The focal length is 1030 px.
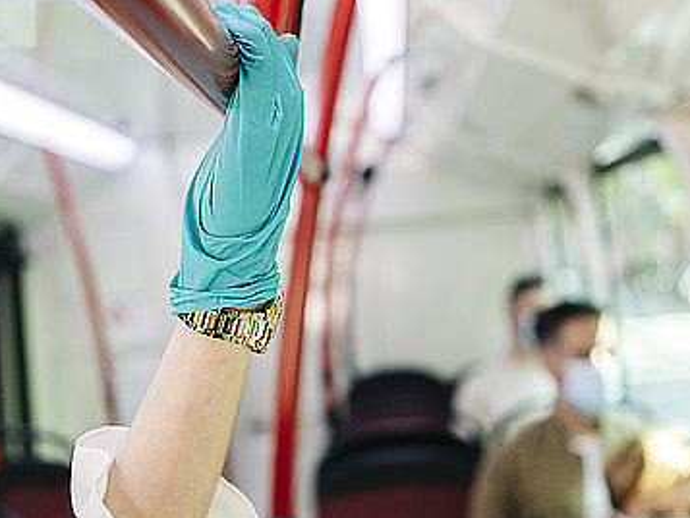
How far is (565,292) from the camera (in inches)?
277

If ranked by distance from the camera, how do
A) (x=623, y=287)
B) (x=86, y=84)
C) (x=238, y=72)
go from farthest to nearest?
(x=623, y=287) → (x=86, y=84) → (x=238, y=72)

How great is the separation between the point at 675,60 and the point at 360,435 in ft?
8.95

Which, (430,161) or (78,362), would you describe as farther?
(430,161)

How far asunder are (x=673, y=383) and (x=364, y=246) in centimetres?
350

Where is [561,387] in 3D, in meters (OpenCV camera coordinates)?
(0.71, 0.42, 3.40)

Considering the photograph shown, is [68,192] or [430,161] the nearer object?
[68,192]

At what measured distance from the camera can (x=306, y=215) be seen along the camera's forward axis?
1.50 metres

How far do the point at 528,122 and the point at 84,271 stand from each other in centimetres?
181

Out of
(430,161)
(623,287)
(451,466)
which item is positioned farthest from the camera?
(430,161)

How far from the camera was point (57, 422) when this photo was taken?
10.7 feet

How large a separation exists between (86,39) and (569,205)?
461 cm

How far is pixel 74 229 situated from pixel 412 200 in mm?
4168

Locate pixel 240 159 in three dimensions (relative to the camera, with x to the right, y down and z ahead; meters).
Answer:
(-0.08, -0.07, 0.78)

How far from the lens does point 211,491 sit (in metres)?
0.86

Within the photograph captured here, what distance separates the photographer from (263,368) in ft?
21.4

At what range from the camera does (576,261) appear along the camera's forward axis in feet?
22.3

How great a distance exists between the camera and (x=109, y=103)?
2.96 meters

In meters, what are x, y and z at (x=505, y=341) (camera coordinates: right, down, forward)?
(1.21, 0.62, 7.81)

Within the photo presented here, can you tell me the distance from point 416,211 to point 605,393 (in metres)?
4.47

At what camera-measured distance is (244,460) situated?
18.4 feet

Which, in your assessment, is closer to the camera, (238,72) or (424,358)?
(238,72)

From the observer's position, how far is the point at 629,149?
4401 mm
